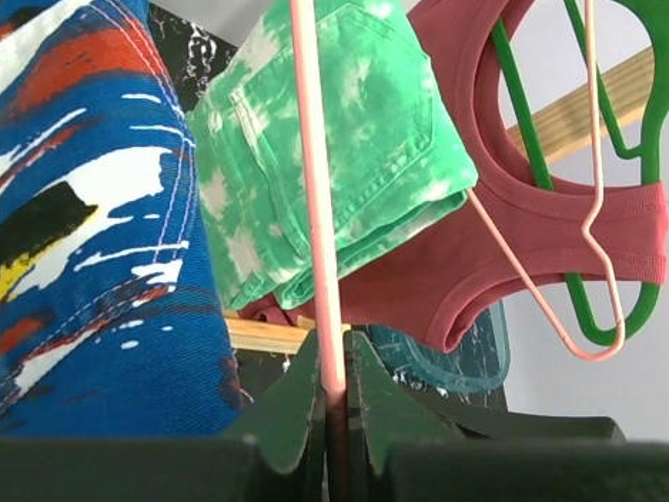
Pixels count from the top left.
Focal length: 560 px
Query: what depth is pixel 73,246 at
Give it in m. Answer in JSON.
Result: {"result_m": 0.177}
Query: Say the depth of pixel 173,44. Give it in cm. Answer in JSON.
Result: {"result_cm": 73.4}
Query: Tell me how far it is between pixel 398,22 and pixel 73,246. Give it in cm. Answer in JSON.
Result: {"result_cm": 30.9}
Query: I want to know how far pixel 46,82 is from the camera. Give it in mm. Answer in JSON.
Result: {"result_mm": 202}
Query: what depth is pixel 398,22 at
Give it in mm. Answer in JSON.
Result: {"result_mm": 405}
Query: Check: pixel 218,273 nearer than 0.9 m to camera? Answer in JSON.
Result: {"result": true}
